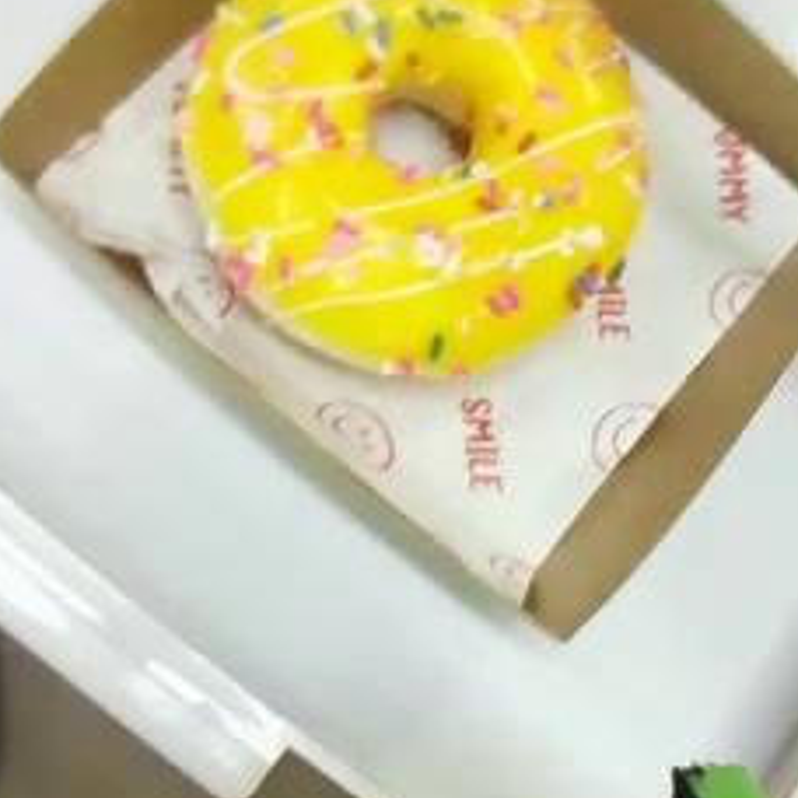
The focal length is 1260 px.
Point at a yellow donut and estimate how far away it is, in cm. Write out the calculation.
Location: (400, 271)
Edges: (204, 215), (629, 73)
Span in the image = √((629 − 204)² + (215 − 73)²) = 448 px
Physical span ≈ 8.7 cm
Depth = focal length × physical span ÷ span in the image = 1260 × 8.7 ÷ 448 = 24.5 cm
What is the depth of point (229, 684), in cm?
22.3
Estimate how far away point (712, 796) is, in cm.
12.2
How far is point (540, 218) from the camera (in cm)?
23.2
